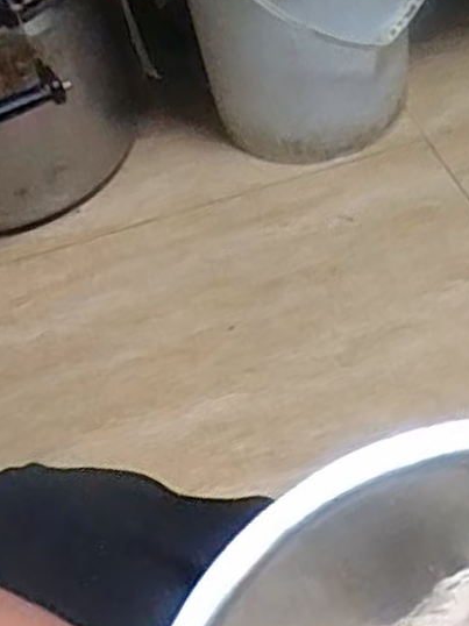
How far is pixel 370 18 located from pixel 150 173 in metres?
0.39

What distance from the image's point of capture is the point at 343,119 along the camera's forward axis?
114.7 cm

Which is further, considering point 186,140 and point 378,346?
point 186,140

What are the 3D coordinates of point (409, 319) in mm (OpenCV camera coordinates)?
(196, 7, 987)

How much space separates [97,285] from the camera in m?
1.11

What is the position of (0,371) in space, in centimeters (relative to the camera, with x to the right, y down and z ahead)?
(-26.1, 6.4, 104.5)

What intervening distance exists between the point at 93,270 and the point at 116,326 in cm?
10.6

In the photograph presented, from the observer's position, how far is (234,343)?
1.01 meters

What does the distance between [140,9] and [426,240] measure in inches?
17.85

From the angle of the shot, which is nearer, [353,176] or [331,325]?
[331,325]

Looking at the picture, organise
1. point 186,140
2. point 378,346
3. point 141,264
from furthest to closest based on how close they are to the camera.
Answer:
point 186,140 → point 141,264 → point 378,346

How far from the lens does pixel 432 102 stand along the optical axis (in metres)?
1.23

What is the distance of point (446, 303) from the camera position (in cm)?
99.4

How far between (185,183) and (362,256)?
0.29 meters

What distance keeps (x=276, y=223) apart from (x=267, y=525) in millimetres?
686

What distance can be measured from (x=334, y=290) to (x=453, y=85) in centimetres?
43.1

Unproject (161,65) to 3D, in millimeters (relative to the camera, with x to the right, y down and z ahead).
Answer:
(-96, -326, 1161)

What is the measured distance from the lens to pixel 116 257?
1142 millimetres

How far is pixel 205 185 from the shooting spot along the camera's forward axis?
1.20 meters

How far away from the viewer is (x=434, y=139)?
117.8 cm

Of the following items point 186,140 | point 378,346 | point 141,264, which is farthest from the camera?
point 186,140

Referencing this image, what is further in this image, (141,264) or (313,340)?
(141,264)

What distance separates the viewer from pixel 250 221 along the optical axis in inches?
44.53
